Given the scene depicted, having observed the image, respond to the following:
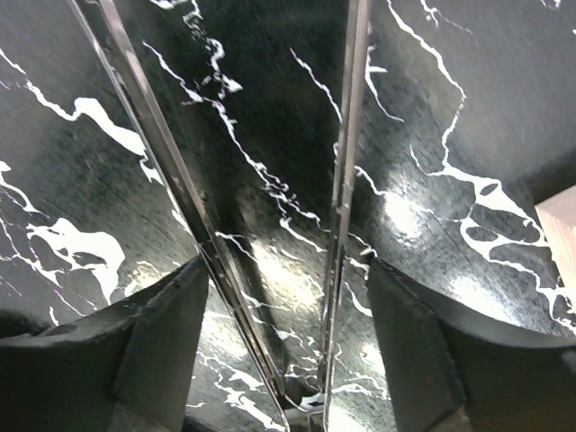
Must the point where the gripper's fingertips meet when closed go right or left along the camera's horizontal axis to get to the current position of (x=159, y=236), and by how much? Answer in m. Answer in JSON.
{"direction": "left", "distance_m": 0.053}

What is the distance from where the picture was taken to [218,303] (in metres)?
0.11

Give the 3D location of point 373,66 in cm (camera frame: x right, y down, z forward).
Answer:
(2.8, -5.2, 11.7)

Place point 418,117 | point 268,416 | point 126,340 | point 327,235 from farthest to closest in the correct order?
point 268,416 > point 327,235 > point 418,117 > point 126,340

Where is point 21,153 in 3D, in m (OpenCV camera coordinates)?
(-0.103, -0.025, 0.133)

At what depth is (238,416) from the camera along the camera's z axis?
0.640ft

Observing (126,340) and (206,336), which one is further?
(206,336)

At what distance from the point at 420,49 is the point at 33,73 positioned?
132 millimetres

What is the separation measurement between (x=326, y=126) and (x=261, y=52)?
0.108 ft

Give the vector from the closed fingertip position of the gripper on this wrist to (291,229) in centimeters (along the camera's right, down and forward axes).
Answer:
(0.2, -1.6, -0.5)

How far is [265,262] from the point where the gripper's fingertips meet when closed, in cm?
1.0

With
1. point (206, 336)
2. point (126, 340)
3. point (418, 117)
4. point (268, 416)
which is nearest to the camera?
point (126, 340)

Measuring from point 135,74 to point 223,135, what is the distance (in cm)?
3.6

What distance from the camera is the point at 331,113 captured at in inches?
4.90

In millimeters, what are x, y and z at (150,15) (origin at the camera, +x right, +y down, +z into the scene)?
(-45, -66, 112)

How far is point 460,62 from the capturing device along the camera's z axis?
0.12 m

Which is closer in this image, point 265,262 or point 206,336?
point 206,336

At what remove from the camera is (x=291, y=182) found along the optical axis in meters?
0.14

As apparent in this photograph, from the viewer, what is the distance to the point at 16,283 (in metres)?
0.16

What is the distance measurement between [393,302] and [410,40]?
0.08 m

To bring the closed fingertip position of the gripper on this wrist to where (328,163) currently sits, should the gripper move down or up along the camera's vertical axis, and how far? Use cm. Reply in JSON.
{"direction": "up", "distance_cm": 4.1}

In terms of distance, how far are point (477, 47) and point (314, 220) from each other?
0.08m

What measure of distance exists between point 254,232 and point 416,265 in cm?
7.1

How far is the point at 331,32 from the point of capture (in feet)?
0.37

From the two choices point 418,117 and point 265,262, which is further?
point 265,262

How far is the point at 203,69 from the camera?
11.9cm

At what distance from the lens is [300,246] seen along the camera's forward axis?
0.15m
